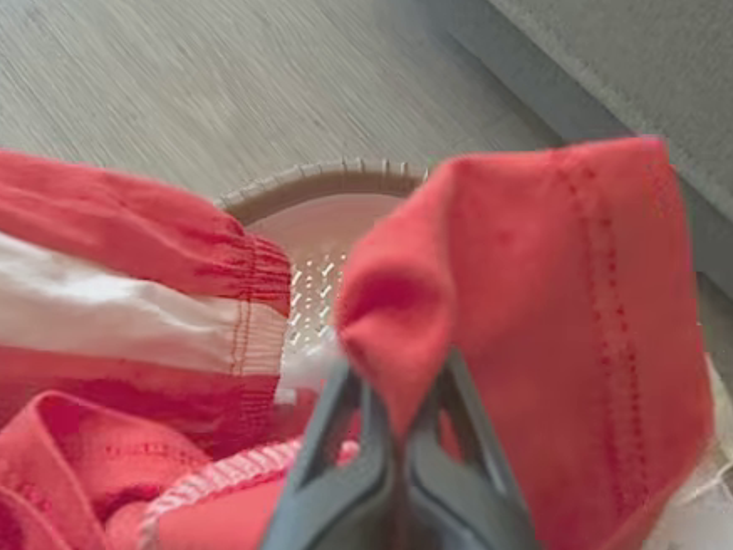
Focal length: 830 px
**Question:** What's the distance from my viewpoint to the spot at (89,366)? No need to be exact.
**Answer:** 9 in.

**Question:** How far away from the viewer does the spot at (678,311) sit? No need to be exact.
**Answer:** 5 in.

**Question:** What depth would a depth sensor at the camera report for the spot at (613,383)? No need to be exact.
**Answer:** 4 in.

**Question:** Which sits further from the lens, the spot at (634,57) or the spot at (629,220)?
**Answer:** The spot at (634,57).

